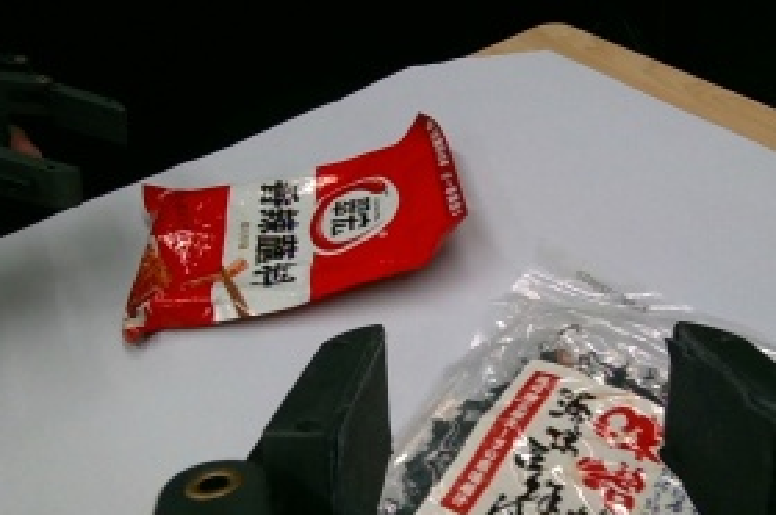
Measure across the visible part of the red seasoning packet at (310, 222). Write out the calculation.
Physical span ≈ 20.1 cm
Edge pixels: (140, 267), (459, 184)
Span in the image = √((459 − 140)² + (267 − 184)²) = 330 px
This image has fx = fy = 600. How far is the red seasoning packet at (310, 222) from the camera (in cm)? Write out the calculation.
Distance from the camera = focal length × physical span / span in the image = 600 × 20.1 / 330 = 36.5 cm
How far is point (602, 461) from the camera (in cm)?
24.5
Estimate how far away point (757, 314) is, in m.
0.32
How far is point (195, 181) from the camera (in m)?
0.47
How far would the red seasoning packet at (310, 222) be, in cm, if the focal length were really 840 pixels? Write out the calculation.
Distance from the camera = focal length × physical span / span in the image = 840 × 20.1 / 330 = 51.2 cm
